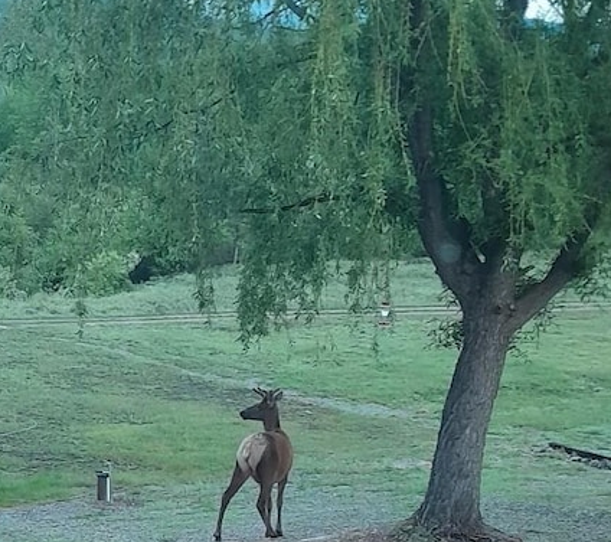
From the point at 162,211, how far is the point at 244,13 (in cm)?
190

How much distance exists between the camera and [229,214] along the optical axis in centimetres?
1001

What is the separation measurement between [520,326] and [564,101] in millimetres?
2458

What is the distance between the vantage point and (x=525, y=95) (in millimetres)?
8183

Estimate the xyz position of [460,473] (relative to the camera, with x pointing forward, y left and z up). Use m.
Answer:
(10.35, -1.21, -1.59)

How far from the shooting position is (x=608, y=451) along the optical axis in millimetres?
20650

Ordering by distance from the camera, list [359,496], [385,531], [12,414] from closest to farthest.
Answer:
[385,531] → [359,496] → [12,414]

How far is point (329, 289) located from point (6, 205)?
2.80m

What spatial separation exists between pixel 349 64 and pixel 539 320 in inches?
213

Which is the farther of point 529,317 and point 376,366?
point 376,366

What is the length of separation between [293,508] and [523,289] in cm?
536

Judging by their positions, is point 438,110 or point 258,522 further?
point 258,522

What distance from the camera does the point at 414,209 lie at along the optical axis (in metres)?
9.88

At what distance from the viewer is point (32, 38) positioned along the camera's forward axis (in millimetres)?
8969

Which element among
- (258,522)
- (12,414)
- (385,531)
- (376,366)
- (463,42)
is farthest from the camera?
(376,366)

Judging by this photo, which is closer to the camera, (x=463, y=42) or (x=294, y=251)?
(x=463, y=42)

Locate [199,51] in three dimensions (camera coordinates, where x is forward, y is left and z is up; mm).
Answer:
(8191, 660, 1368)

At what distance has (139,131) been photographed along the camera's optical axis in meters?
8.81

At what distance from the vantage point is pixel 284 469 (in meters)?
10.2

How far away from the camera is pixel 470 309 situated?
10.1 meters

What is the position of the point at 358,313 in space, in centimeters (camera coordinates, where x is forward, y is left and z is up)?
(1039, -41, -34)

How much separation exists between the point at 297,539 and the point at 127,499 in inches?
264

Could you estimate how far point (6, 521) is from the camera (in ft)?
49.2
